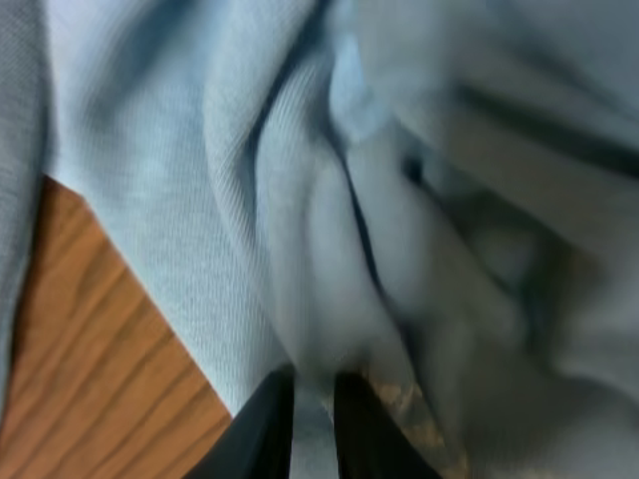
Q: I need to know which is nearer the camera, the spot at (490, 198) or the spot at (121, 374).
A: the spot at (490, 198)
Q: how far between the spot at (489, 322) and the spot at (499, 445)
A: approximately 2.2cm
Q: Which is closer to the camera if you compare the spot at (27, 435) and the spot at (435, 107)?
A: the spot at (435, 107)
